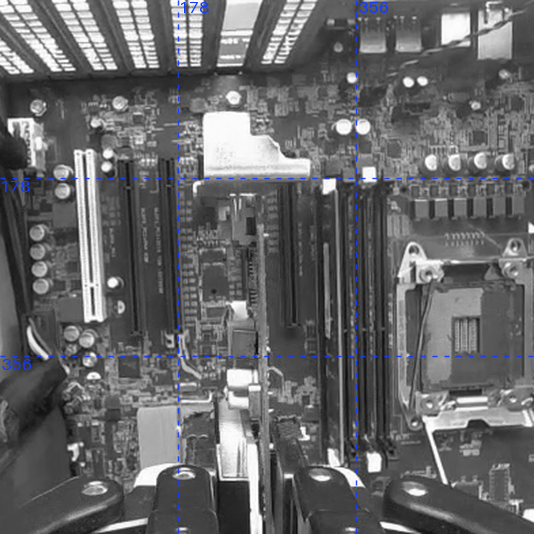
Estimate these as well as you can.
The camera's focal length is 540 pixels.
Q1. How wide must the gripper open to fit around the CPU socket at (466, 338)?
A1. 7.7 centimetres

